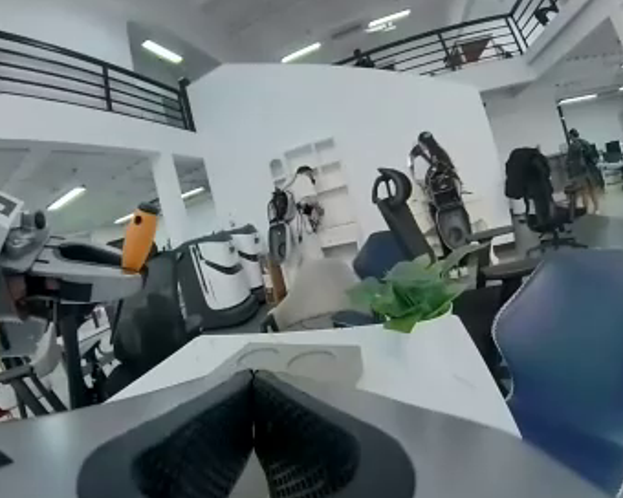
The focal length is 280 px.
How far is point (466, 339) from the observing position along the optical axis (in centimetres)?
48.2

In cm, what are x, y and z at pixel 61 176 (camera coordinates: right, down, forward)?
(-354.3, -104.9, 289.3)

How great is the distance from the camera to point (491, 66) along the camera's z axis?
3.740 meters

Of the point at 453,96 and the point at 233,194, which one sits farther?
the point at 233,194

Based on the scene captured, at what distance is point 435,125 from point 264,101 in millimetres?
2215

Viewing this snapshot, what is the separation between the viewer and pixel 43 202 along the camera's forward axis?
3400 millimetres

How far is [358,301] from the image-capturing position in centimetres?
46.9

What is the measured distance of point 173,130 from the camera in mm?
3370

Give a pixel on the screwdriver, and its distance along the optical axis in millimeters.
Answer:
(143, 237), 229 millimeters

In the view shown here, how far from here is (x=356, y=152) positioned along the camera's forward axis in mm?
3261

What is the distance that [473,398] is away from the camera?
1.095 feet

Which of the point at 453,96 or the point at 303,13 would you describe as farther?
the point at 303,13

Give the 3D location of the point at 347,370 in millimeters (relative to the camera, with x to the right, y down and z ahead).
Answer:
(59, 187, 413)

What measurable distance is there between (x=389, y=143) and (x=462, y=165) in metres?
0.888

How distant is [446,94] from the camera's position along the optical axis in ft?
9.737

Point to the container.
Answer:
[286,363]

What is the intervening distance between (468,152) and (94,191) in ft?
18.937

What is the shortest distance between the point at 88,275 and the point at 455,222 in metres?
2.912

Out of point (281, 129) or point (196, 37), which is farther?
point (196, 37)
